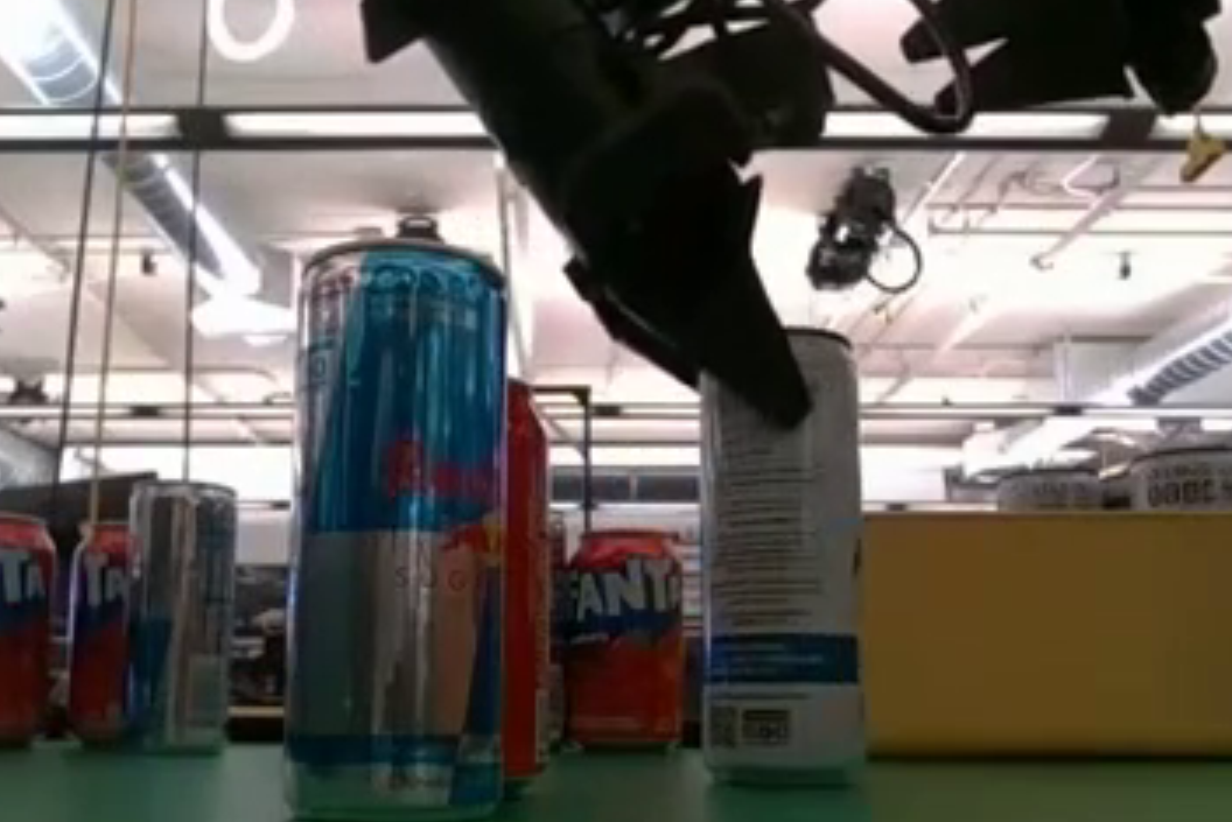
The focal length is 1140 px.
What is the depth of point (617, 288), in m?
0.36
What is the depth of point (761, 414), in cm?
45.4
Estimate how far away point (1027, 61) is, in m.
0.49
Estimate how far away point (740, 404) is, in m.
0.46
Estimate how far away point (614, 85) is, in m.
0.40
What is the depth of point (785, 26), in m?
0.39
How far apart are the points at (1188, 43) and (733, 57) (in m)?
0.23
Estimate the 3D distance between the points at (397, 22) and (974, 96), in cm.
25.4
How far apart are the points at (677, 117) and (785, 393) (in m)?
0.10
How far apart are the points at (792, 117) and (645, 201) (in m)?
0.12
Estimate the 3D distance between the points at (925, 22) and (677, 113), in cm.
18.8
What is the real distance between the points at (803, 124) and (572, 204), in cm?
14.3
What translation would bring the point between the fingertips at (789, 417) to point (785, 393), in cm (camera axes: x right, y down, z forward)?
-1.0, -0.3, -3.8
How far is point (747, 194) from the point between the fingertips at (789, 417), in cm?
9.6
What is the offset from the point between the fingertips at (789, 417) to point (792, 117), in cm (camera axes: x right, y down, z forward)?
0.0, -10.9, -0.5
